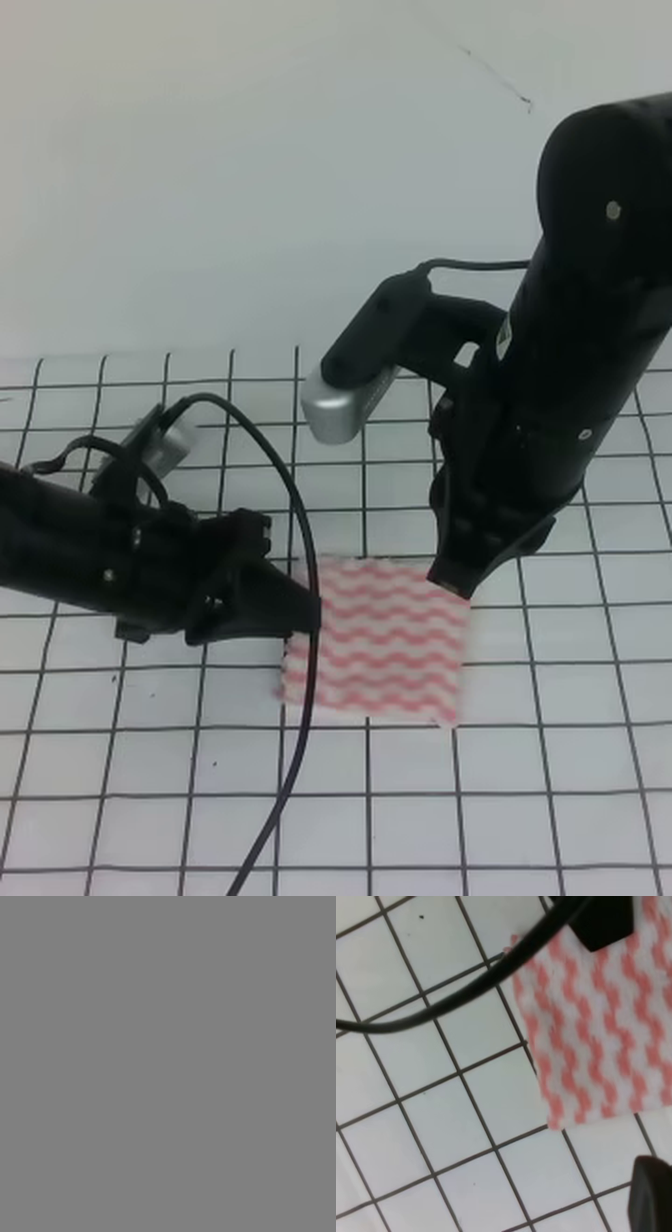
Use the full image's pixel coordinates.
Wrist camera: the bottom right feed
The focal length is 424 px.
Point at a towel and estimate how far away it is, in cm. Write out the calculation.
Position in the image: (620, 1022)
Edge pixels: (614, 942), (648, 1108)
Apparent size = √((648 − 614)² + (1108 − 942)²) = 169 px
True size ≈ 9.2 cm
Depth = focal length × true size / apparent size = 424 × 9.2 / 169 = 23.1 cm
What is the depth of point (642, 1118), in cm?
23.8
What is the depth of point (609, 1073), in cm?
23.5
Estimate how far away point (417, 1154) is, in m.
0.25
